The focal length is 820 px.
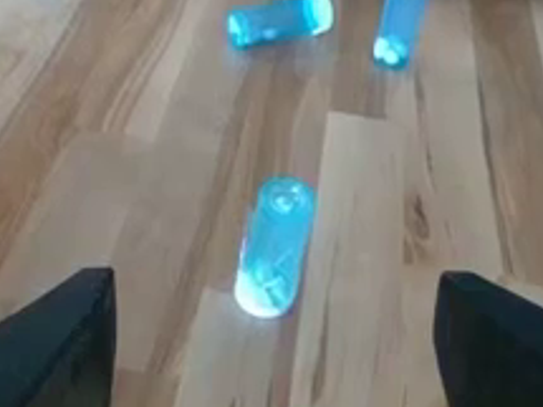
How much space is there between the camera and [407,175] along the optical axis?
0.433m

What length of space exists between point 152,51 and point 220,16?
6.1 cm

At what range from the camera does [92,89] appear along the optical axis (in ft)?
1.460

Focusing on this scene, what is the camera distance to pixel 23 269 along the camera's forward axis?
0.350 metres

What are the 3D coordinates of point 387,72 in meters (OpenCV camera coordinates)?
(0.069, -0.080, 0.497)

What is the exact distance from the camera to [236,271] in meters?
0.369

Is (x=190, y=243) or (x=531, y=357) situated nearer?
(x=531, y=357)

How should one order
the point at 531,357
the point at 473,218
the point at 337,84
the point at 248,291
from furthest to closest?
1. the point at 337,84
2. the point at 473,218
3. the point at 248,291
4. the point at 531,357

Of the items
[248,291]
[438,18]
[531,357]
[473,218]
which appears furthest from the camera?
[438,18]

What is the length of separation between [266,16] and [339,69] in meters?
0.055

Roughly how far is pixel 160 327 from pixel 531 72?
12.00 inches

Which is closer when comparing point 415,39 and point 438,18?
point 415,39

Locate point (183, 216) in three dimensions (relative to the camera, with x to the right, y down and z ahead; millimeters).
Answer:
(-42, 6, 387)

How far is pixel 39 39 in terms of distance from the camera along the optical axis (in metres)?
0.473

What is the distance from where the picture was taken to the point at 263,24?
19.30 inches

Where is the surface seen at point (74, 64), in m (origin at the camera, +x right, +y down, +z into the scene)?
(-0.113, -0.080, 0.460)

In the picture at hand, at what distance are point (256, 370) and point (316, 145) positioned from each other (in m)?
0.147

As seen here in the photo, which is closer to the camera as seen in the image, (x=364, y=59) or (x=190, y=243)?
(x=190, y=243)

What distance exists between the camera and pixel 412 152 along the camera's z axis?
447 mm

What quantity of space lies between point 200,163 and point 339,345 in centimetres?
12.2

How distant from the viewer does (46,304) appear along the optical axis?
91 mm

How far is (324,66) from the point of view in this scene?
1.614 ft

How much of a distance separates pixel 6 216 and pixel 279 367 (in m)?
0.143
